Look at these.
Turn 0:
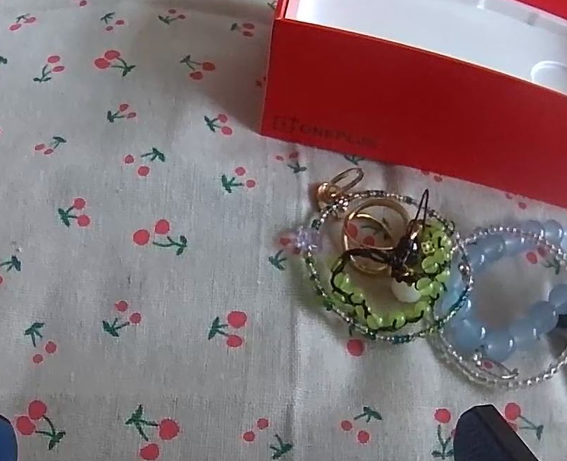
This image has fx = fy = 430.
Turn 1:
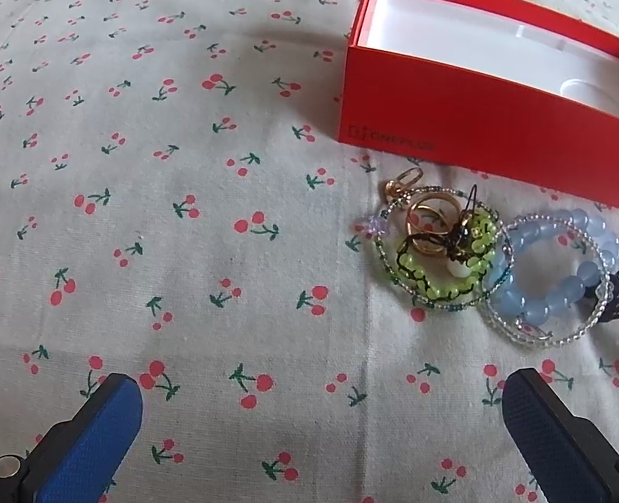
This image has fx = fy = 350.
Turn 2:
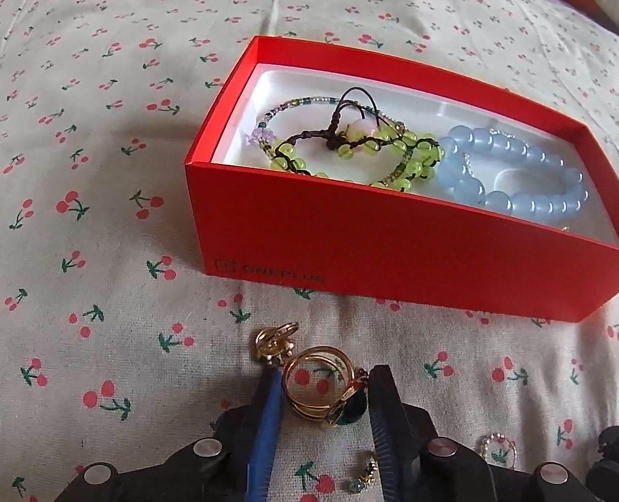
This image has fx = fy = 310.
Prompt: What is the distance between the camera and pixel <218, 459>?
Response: Approximately 72 millimetres.

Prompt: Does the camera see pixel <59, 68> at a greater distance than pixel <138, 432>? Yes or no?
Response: Yes.

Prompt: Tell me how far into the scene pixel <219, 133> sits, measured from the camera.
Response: Approximately 116 millimetres.

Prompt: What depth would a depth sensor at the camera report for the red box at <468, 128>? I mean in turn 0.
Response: Approximately 183 millimetres.

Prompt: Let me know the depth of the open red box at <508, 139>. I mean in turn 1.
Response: Approximately 175 millimetres.

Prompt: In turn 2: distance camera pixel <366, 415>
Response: Approximately 117 millimetres.

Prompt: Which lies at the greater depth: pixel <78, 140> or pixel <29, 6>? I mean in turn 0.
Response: Pixel <29, 6>.

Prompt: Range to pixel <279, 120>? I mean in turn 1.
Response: Approximately 203 millimetres.

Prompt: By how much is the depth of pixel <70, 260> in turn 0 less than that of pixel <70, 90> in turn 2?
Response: 25 millimetres.

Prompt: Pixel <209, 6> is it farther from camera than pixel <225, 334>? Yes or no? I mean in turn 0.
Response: Yes.

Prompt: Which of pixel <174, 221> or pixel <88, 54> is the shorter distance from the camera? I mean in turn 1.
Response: Pixel <174, 221>.

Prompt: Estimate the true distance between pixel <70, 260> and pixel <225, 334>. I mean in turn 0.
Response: Approximately 60 millimetres.

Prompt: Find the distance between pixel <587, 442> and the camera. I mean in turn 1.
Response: Approximately 66 millimetres.

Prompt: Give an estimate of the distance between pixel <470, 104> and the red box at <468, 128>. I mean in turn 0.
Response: Approximately 12 millimetres.

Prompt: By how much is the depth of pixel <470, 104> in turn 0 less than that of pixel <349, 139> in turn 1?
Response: 26 millimetres.

